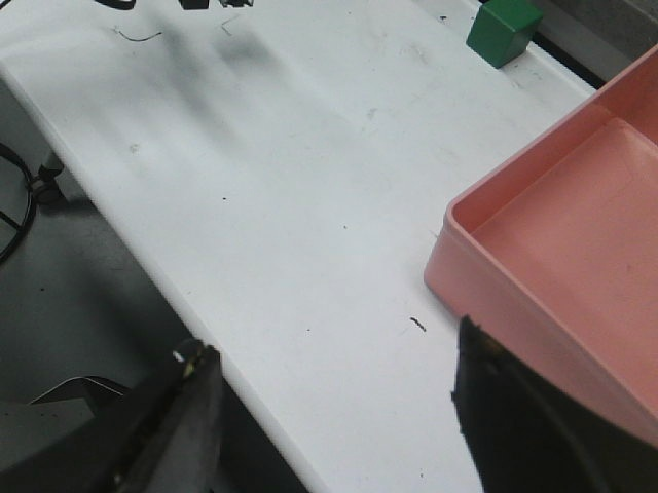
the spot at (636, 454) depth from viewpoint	2.6 in
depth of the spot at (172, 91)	19.2 in
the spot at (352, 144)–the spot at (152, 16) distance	10.0 in
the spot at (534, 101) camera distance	20.9 in
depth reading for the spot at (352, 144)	18.9 in
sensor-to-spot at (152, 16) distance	20.9 in
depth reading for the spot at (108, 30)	20.3 in
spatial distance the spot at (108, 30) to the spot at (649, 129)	21.6 in
